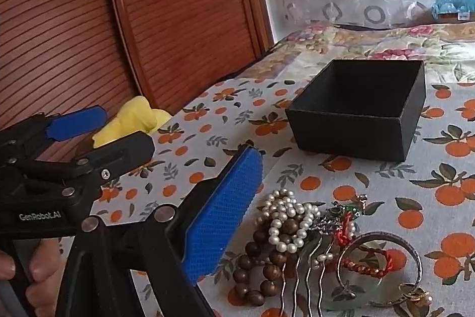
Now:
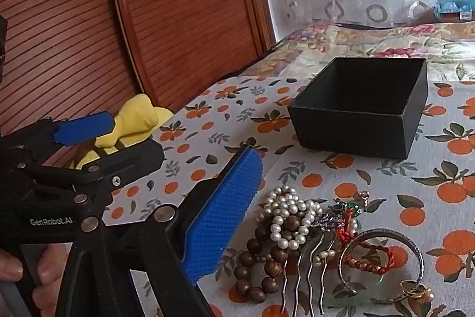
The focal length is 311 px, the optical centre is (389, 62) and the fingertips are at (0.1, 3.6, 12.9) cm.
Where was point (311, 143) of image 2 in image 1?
[309, 146]
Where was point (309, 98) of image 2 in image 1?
[307, 100]
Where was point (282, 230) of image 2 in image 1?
[280, 233]
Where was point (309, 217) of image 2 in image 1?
[307, 220]
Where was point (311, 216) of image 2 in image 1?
[309, 219]
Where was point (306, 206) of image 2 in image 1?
[304, 209]
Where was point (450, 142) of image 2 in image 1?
[447, 144]
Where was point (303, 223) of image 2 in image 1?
[301, 226]
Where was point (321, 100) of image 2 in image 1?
[319, 103]
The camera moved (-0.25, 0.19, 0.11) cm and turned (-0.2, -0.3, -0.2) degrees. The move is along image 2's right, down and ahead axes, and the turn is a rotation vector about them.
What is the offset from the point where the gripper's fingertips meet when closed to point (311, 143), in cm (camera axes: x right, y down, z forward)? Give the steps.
Match in image 1: (309, 146)
Lens distortion: small
Corrected for the turn = (309, 146) rotated by (0.2, 0.3, 0.2) degrees = (311, 144)
Shift in y = 144 - 143 = 1 px, too small to triangulate
Estimated depth: about 32.7 cm
Right of the camera: about -8.5 cm
Down from the camera: about 9.0 cm
From the fingertips = (right, down, depth) - fingertips = (-8.5, 9.0, 32.7) - (0.1, 3.6, 12.9) = (-8.6, 5.4, 19.8) cm
Between the fingers? no
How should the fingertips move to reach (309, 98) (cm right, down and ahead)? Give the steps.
Match in image 1: (307, 100)
Lens distortion: small
Corrected for the turn = (307, 100) rotated by (0.2, 0.3, 0.2) degrees = (309, 99)
Shift in y = 99 - 98 = 1 px, too small to triangulate
Estimated depth: about 35.5 cm
Right of the camera: about -9.3 cm
Down from the camera: about 4.2 cm
From the fingertips = (right, down, depth) - fingertips = (-9.3, 4.2, 35.5) - (0.1, 3.6, 12.9) = (-9.4, 0.6, 22.6) cm
Between the fingers? no
